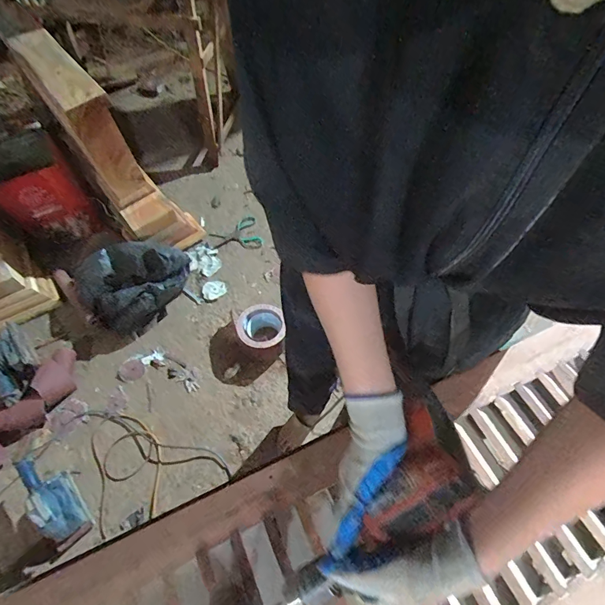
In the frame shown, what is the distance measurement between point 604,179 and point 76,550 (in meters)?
1.411

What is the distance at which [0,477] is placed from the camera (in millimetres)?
1166

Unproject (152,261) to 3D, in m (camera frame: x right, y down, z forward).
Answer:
(-0.560, -0.152, 1.398)

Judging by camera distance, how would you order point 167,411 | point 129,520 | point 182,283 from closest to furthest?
point 129,520, point 167,411, point 182,283

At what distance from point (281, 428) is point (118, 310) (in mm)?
680

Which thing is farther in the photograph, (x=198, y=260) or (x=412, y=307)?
(x=198, y=260)

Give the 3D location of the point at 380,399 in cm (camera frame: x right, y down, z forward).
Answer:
(7.9, 9.8, 37.9)

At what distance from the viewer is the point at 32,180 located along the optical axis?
1408 millimetres

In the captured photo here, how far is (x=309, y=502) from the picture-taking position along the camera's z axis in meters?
0.474

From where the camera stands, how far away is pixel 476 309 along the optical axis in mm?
431

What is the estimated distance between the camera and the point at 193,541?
450mm

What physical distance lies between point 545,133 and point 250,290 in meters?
1.378

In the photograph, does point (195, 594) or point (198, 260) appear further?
point (198, 260)

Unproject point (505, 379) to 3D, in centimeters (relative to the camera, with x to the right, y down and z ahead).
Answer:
(29.8, 11.3, 55.2)

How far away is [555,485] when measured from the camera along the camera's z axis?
0.998 ft

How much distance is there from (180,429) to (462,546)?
1080 millimetres

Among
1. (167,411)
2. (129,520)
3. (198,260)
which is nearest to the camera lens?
(129,520)

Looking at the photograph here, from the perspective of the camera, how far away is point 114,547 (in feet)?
1.460

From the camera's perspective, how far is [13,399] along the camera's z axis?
4.136 feet

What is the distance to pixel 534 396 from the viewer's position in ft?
1.818

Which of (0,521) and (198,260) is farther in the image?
(198,260)

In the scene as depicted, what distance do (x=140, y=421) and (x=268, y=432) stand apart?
430mm

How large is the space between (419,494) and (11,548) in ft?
4.346
